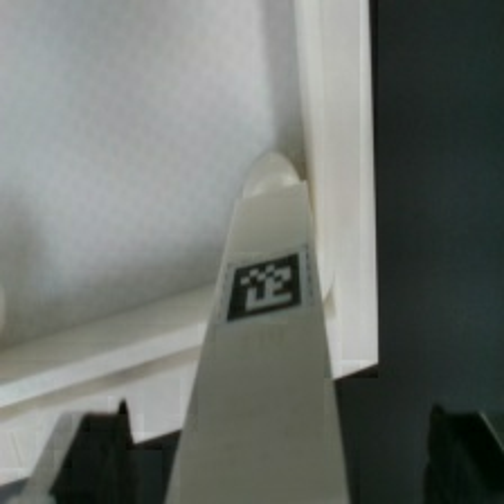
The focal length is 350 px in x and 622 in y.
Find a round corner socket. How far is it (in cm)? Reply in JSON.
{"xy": [271, 172], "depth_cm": 17.8}
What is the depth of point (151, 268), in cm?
19.6
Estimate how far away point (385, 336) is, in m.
0.21
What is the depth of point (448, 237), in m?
0.20
